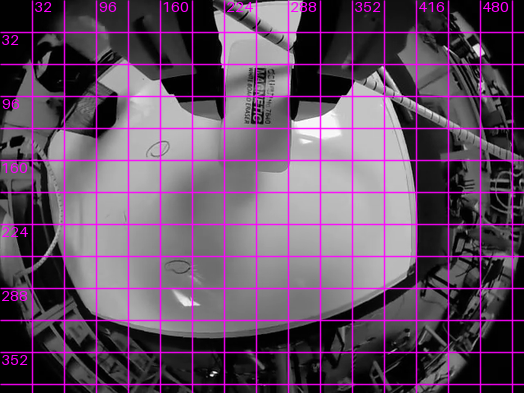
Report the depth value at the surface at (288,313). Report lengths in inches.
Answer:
Around 8.3 in
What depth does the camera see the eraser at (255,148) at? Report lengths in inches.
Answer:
Around 3.9 in
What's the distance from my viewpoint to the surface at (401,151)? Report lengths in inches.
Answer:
Around 7.5 in
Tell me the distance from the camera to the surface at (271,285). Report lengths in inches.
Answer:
Around 8.2 in
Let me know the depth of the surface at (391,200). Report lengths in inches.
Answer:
Around 7.7 in
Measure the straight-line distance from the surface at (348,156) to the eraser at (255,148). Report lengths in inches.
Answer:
Around 6.0 in
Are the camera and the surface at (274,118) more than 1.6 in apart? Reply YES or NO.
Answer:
YES
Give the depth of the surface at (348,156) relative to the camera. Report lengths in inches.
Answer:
Around 7.7 in
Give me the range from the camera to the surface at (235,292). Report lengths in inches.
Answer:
Around 8.3 in
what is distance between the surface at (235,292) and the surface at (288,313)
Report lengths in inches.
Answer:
Around 3.5 in
